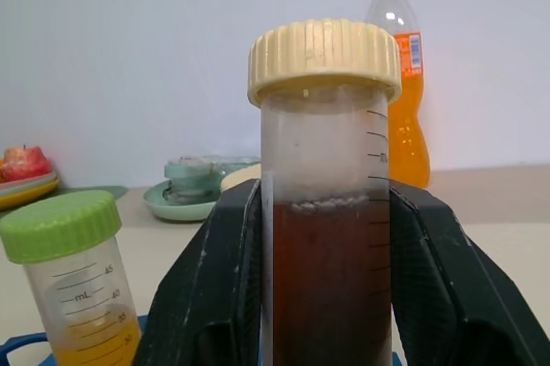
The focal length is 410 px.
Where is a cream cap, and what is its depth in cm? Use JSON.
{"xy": [349, 52], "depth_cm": 7.8}
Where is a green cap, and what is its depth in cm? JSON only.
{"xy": [62, 225], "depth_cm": 11.9}
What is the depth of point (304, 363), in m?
0.080
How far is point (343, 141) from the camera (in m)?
0.081
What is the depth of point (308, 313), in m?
0.079
